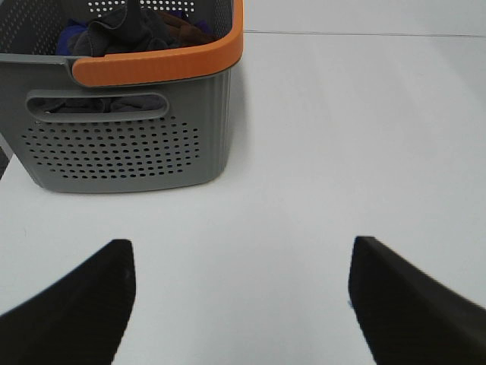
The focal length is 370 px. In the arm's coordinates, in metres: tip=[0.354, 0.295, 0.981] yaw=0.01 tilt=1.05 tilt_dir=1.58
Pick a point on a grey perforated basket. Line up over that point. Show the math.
Grey perforated basket: pixel (121, 152)
Where the gripper would land: below the picture
Error right in the picture ≈ -0.118 m
Error up in the picture ≈ 0.202 m
Picture right, in the arm's axes = (cos(yaw), sin(yaw)) = (cos(0.01), sin(0.01)) = (1.000, 0.010)
Picture up, in the arm's axes = (-sin(yaw), cos(yaw)) = (-0.010, 1.000)
Move = error right × picture right + error up × picture up = -0.118 × (1.000, 0.010) + 0.202 × (-0.010, 1.000) = (-0.120, 0.201) m
Goal = tip + move = (0.354, 0.295) + (-0.120, 0.201) = (0.234, 0.496) m
Length of the move = √((-0.120)² + 0.201²) = 0.234 m
Already lined up (within 0.02 m)? 0.234 ≥ 0.02, so no
